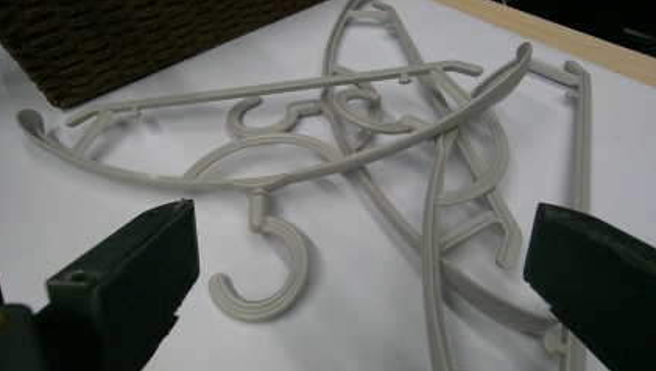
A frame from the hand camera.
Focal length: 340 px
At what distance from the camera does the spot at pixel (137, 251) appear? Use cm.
In this image, the depth of the spot at pixel (137, 251) is roughly 6.4 cm.
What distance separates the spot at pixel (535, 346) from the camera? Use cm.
The range from the camera to the spot at pixel (535, 346) is 18.1 cm.
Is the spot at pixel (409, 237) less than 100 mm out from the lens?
Nope.
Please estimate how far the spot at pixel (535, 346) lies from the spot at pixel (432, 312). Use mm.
Taking depth into account, the spot at pixel (535, 346) and the spot at pixel (432, 312) are 55 mm apart.
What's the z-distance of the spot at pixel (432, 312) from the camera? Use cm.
Looking through the camera, the spot at pixel (432, 312) is about 19.2 cm away.
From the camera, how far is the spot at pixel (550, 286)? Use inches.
The camera sees the spot at pixel (550, 286) at a depth of 3.2 in.
